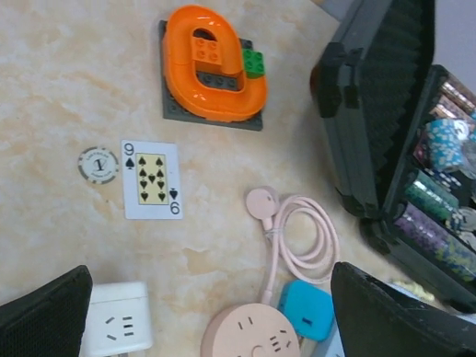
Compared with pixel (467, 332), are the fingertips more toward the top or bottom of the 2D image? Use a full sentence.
The fingertips are nearer the top of the 2D image than pixel (467, 332).

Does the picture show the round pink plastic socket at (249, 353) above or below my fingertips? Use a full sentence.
In the picture, the round pink plastic socket at (249, 353) is below the fingertips.

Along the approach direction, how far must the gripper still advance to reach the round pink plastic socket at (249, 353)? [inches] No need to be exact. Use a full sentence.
The approach depth from the fingertips to the round pink plastic socket at (249, 353) is about 3 inches.

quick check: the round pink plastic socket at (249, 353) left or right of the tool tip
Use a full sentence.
To bring the tool in line with the round pink plastic socket at (249, 353), nudge it right.

